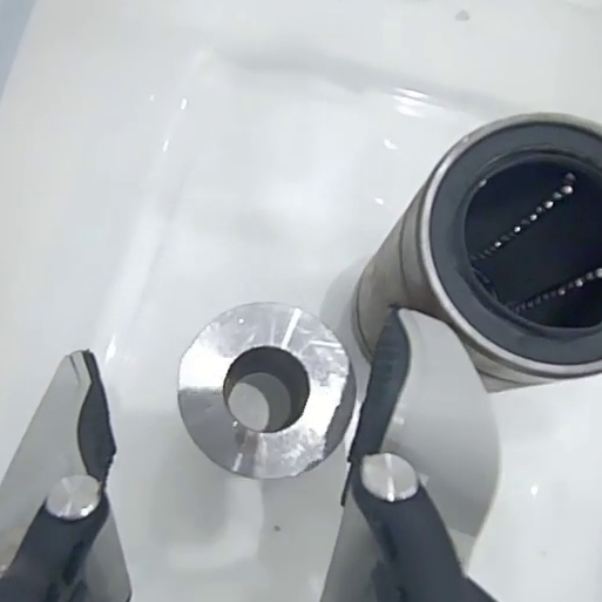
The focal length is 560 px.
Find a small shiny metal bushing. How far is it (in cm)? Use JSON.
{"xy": [266, 383], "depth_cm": 12.5}
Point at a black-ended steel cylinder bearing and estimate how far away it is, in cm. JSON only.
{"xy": [543, 241], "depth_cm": 12.0}
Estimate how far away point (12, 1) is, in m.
0.090
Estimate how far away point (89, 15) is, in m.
0.125
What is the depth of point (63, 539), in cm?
8.1
